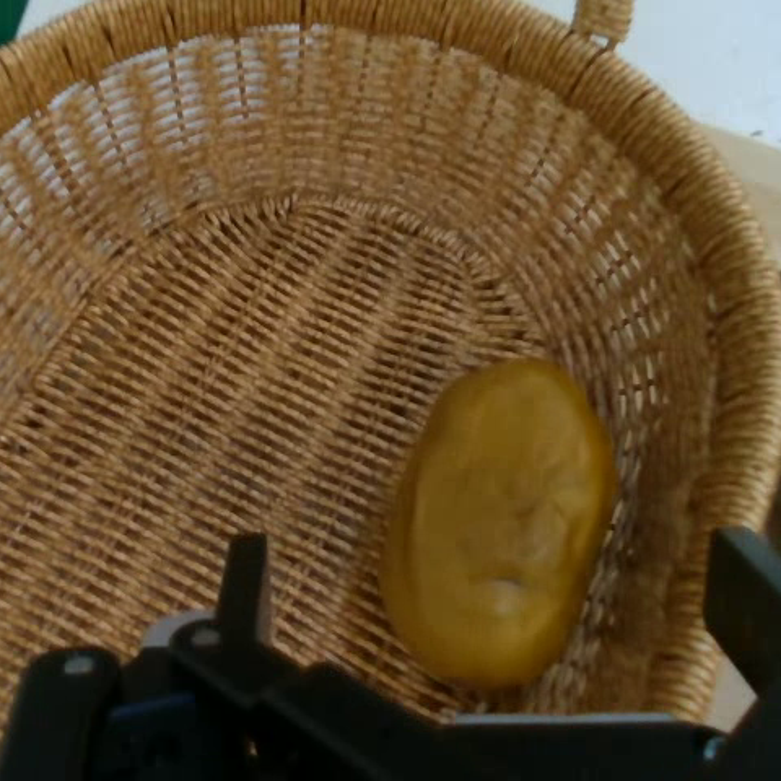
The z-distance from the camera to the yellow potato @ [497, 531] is 247 mm.
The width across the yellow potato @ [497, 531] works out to 52 mm.
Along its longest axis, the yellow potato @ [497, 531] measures 90 mm.
